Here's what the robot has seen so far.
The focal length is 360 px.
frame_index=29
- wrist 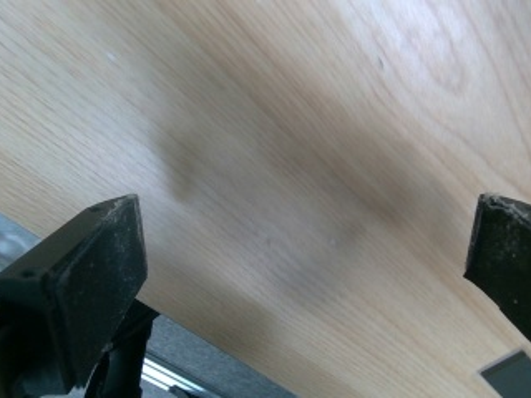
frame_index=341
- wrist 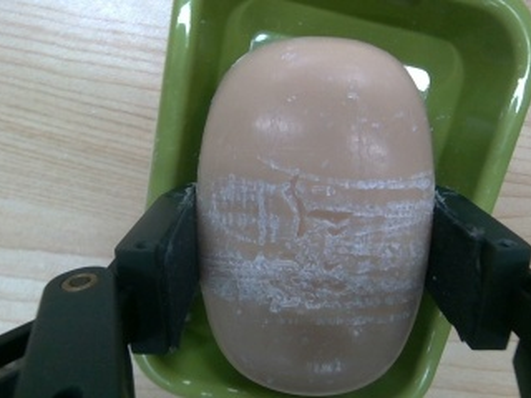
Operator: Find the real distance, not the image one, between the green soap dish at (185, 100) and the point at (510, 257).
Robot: 7.9 cm.
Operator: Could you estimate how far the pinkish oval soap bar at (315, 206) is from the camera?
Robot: 6.6 cm.
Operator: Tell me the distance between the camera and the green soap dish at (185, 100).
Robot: 9.1 cm.
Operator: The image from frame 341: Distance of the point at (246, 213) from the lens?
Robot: 6.9 cm.
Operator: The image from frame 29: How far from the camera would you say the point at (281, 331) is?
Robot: 13.6 cm.
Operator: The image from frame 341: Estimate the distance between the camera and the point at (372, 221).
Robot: 6.7 cm.
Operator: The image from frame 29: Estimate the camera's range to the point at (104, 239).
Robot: 7.4 cm.
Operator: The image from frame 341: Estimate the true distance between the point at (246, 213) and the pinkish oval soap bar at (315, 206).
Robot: 1.3 cm.
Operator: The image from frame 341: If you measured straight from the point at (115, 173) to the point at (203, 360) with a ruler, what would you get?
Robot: 6.9 cm.
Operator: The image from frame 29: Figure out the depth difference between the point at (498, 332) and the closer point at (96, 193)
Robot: 2.3 cm.
